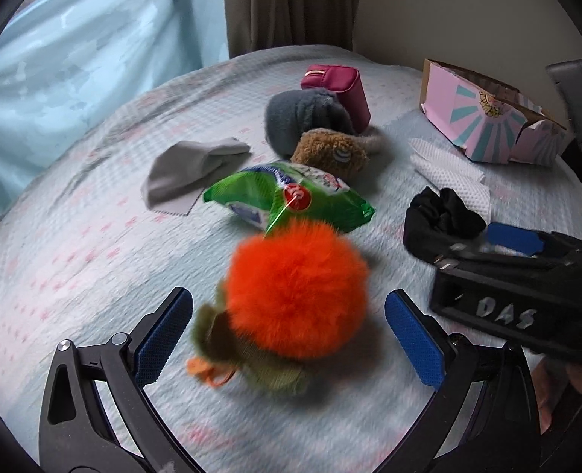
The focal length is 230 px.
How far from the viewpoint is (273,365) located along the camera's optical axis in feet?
0.32

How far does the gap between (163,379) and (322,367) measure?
0.10 meters

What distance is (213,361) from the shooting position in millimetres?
93

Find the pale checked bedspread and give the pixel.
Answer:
(83, 258)

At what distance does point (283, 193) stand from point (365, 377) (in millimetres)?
116

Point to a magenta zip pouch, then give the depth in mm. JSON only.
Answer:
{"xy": [341, 92], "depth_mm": 206}

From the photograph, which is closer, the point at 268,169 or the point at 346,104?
the point at 268,169

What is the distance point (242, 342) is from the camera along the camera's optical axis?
96 millimetres

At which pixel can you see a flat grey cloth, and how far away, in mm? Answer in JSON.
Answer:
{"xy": [188, 171], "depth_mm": 210}

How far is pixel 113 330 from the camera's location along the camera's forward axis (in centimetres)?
12.8

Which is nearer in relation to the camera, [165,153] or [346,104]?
[165,153]

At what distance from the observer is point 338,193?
0.437 ft

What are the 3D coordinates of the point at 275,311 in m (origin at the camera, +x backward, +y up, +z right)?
(-0.092, -0.031, -0.006)

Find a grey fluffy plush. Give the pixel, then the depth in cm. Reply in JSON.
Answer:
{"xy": [305, 115], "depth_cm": 18.9}

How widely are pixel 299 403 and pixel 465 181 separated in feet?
0.77

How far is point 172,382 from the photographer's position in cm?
11.0

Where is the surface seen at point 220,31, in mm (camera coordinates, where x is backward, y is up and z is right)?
(-568, 748, -261)

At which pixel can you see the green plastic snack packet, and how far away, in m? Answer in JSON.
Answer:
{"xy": [290, 198], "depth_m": 0.121}

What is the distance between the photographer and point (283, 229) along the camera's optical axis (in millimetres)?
116

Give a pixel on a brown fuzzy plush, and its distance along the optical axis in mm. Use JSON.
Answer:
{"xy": [329, 152], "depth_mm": 182}

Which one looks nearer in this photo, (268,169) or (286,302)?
(286,302)

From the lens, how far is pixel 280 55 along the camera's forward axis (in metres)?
0.50

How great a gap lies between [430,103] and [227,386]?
0.45 m
